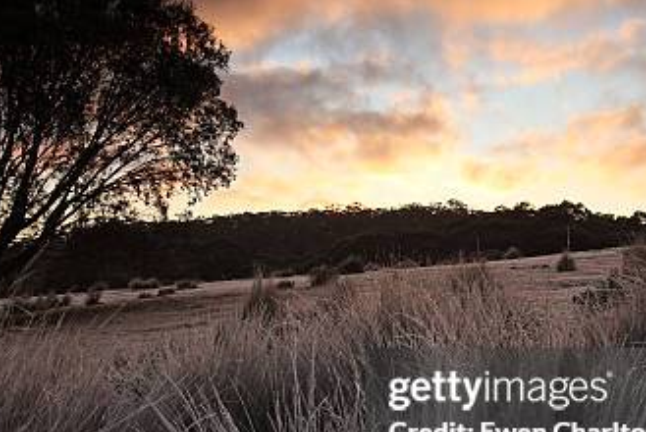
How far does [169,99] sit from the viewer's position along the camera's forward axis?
668 inches

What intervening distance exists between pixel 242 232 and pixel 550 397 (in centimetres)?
5119

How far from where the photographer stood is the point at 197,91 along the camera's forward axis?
17.2 m

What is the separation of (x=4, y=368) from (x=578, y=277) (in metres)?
10.7

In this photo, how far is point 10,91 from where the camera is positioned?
1535 cm

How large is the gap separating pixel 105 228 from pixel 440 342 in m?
14.8

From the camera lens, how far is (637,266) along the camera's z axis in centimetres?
942

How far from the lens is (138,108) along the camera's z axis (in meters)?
16.9

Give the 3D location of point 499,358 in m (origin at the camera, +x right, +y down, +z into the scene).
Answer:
(0.62, 0.51, 2.78)

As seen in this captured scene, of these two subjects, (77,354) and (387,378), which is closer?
(387,378)

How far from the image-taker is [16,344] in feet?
11.2

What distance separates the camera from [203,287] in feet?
76.1

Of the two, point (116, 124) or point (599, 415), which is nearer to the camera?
point (599, 415)

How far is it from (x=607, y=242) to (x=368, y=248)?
12516 millimetres

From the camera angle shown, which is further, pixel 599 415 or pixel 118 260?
pixel 118 260

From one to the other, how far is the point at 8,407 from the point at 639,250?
11009 millimetres

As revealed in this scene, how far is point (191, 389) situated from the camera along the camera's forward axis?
3563mm

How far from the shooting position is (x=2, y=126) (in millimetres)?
15493

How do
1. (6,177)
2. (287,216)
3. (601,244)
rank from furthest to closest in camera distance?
(287,216)
(601,244)
(6,177)

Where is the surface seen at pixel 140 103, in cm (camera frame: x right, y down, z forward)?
(-402, -247, 1688)

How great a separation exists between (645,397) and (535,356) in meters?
0.38

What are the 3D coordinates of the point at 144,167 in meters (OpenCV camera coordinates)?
(-4.07, -1.09, 17.39)

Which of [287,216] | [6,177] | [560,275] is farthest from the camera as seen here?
[287,216]
